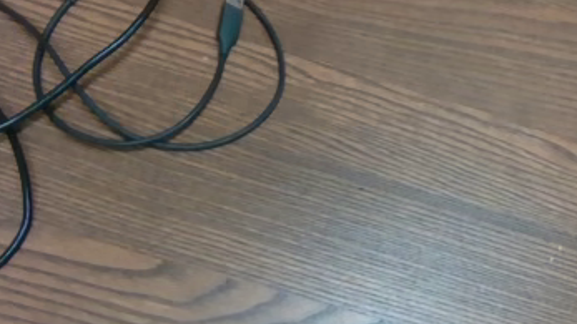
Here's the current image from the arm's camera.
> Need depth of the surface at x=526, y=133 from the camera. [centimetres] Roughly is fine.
around 37 centimetres
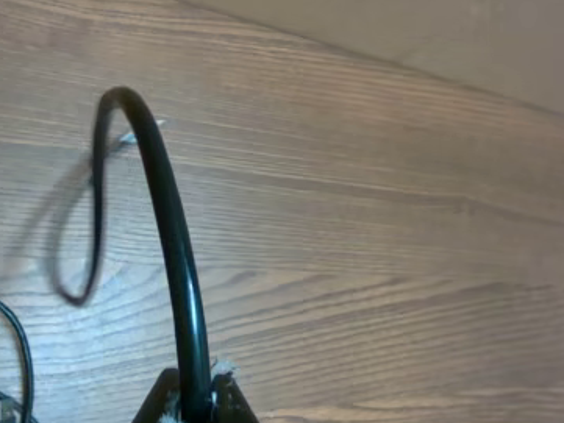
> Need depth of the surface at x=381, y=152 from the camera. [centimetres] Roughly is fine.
around 59 centimetres
